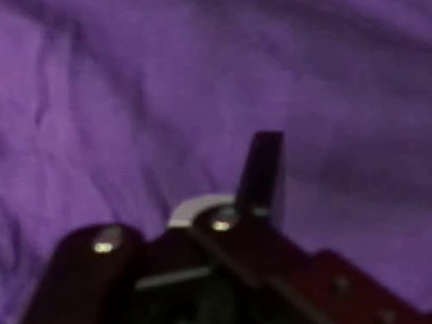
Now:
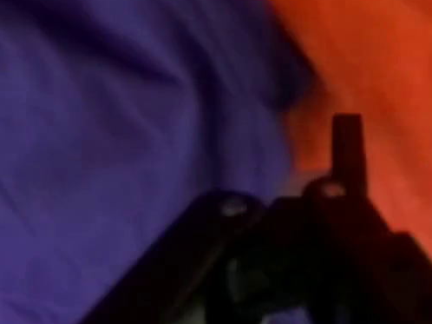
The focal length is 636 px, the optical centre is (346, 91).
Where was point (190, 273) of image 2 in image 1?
on the gripper
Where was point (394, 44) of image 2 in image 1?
out of view
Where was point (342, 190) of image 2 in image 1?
on the gripper
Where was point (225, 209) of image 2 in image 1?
on the gripper
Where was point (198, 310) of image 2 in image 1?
on the gripper
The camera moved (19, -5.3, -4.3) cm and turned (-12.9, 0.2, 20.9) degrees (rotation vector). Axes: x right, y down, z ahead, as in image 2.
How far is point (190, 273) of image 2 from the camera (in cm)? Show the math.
Match in image 1: it moves with the camera, so can't triangulate
Estimated depth ≈ 9.7 cm
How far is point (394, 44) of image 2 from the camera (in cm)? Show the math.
Match in image 1: out of view, so can't triangulate
Estimated depth ≈ 18.0 cm
